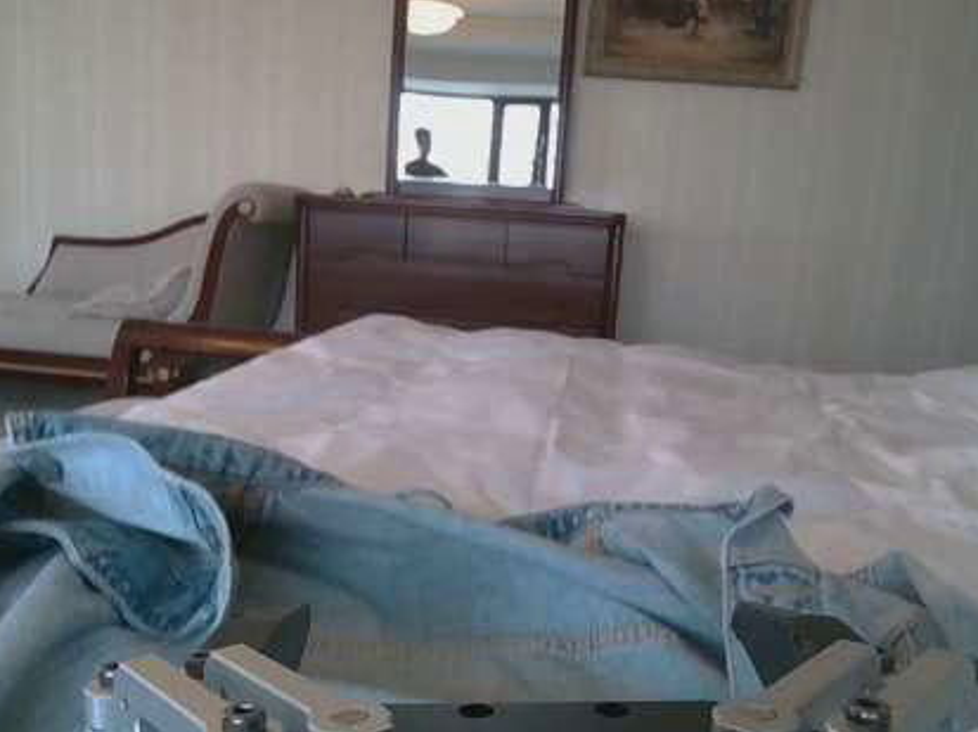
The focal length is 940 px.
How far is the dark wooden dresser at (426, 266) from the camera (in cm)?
333.7
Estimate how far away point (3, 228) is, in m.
3.923
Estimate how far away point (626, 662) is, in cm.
50.6
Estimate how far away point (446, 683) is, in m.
0.475
